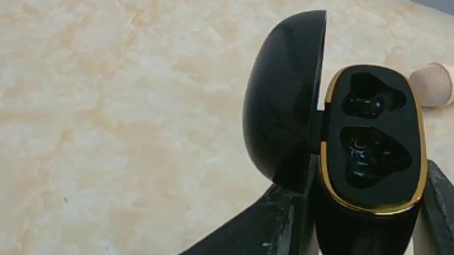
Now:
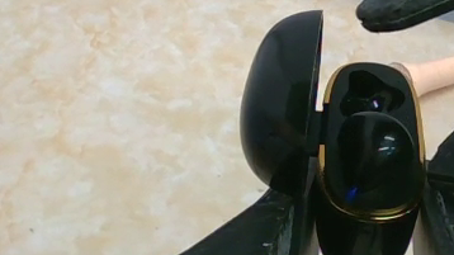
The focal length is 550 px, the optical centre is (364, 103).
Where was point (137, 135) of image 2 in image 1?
[174, 114]
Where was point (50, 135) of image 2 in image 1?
[88, 107]
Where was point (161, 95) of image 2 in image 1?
[199, 77]
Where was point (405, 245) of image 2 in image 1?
on the gripper
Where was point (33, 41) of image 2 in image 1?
[76, 14]
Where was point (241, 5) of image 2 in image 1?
out of view
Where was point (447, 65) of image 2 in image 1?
out of view
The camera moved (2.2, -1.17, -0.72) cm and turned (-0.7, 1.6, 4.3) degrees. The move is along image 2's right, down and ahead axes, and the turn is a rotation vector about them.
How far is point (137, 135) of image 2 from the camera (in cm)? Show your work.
Match in image 1: (174, 114)
Lens distortion: small
Corrected for the turn = (174, 114) rotated by (0.7, -1.6, -4.3) degrees = (158, 122)
Shift in x = 158 - 137 = 21 px
Pixels from centre = 158 - 364 = -206 px
Depth = (focal length * move right - pixels from centre * move ahead) / shift = (550 * 2.2 - (-206) * (-0.72)) / 21 = (1210 - 148.32) / 21 = 1061.68 / 21 = 50.6 cm
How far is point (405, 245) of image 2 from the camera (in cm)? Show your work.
Match in image 1: it moves with the camera, so can't triangulate
Depth: about 11.8 cm
